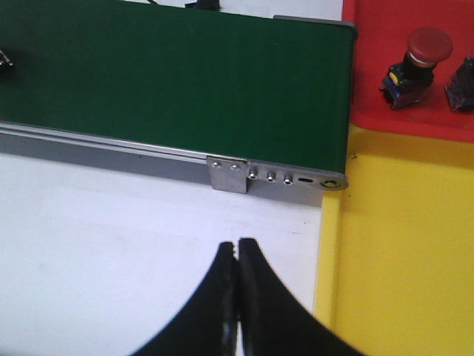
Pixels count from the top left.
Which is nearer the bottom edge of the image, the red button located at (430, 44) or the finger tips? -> the finger tips
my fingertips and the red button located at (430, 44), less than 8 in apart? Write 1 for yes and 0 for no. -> 0
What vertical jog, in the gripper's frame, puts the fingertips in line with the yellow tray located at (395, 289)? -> down: 5.1 in
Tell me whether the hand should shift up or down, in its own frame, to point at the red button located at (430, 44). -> up
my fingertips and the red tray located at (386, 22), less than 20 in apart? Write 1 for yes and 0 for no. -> 1
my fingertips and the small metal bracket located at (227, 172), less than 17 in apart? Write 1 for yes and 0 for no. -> 1
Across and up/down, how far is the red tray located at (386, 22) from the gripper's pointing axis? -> right: 6.7 in and up: 3.2 in
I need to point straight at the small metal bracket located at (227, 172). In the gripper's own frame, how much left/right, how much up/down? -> left: 0.4 in and down: 1.5 in
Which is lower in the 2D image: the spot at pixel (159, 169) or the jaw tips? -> the jaw tips
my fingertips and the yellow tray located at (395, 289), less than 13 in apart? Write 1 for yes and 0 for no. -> 1
